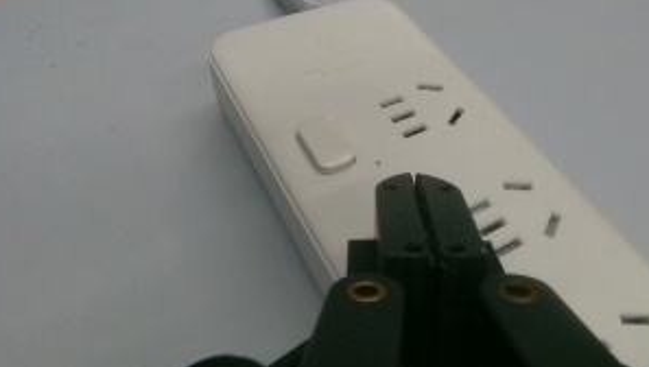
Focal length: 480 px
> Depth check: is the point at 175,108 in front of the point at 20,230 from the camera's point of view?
no
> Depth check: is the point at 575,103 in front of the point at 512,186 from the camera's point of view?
no
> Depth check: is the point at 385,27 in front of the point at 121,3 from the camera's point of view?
yes
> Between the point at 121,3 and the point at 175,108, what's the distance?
7.3 cm
